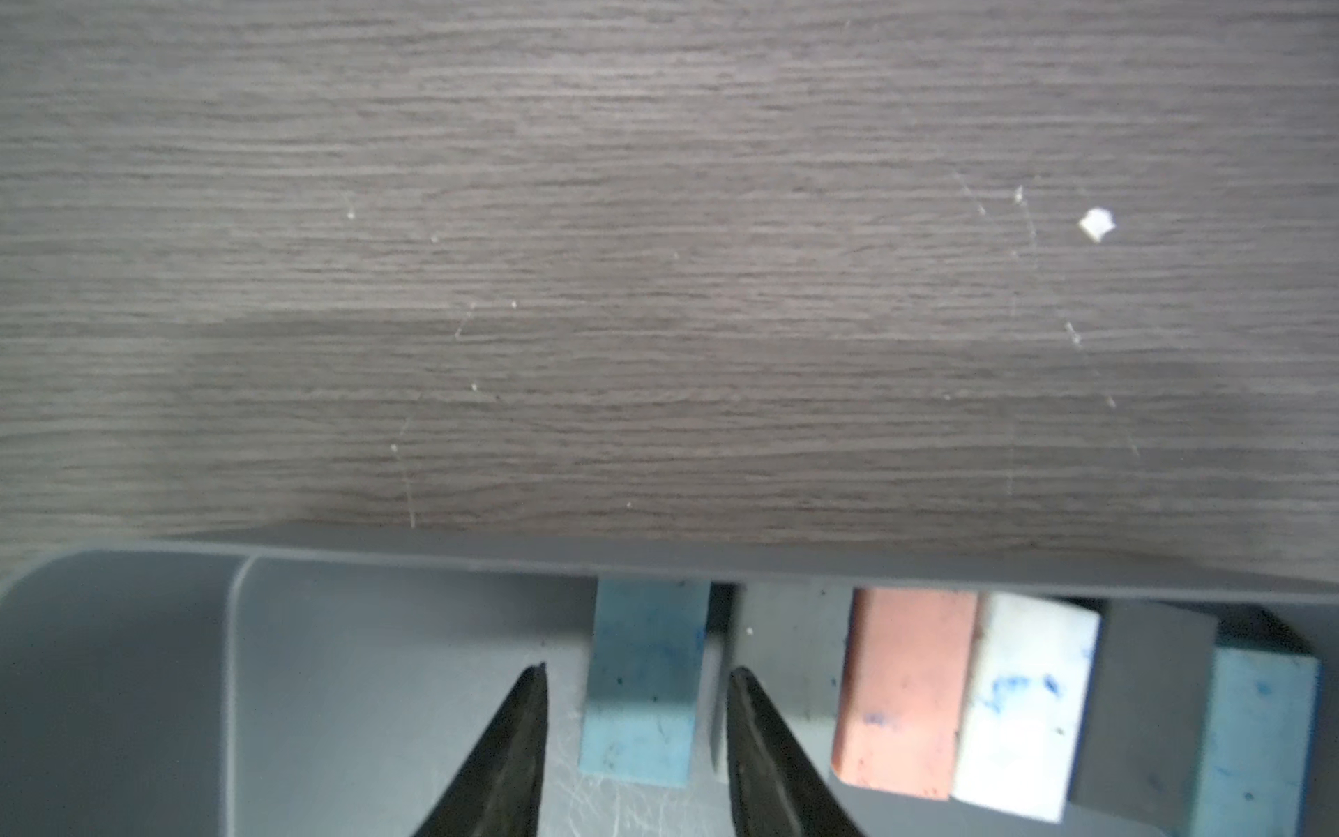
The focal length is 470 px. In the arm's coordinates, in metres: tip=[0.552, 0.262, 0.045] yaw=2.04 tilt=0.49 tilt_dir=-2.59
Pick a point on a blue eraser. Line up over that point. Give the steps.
Blue eraser: pixel (641, 695)
Where the gripper would land: (654, 675)
Offset right in the image ≈ -0.003 m
Offset up in the image ≈ -0.004 m
Image right, in the arm's axes = (cos(yaw), sin(yaw)) = (cos(2.04), sin(2.04)) = (-0.452, 0.892)
Image up, in the arm's axes = (-sin(yaw), cos(yaw)) = (-0.892, -0.452)
Move = offset right * image right + offset up * image up = -0.003 * (-0.452, 0.892) + (-0.004) * (-0.892, -0.452) = (0.005, -0.001) m
Goal = tip + move = (0.552, 0.262) + (0.005, -0.001) = (0.557, 0.261) m
Distance to move = sqrt(0.005^2 + (-0.001)^2) = 0.005 m
Already lined up (within 0.02 m)? 0.005 < 0.02, so yes
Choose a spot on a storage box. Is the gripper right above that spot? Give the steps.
Storage box: pixel (362, 689)
Where the gripper would land: (654, 675)
Offset right in the image ≈ -0.070 m
Offset up in the image ≈ -0.010 m
Image right, in the arm's axes = (cos(yaw), sin(yaw)) = (cos(2.04), sin(2.04)) = (-0.452, 0.892)
Image up, in the arm's axes = (-sin(yaw), cos(yaw)) = (-0.892, -0.452)
Move = offset right * image right + offset up * image up = -0.070 * (-0.452, 0.892) + (-0.010) * (-0.892, -0.452) = (0.041, -0.058) m
Goal = tip + move = (0.552, 0.262) + (0.041, -0.058) = (0.593, 0.204) m
Distance to move = sqrt(0.041^2 + (-0.058)^2) = 0.071 m
Lined up (within 0.02 m)? 0.071 >= 0.02, so no
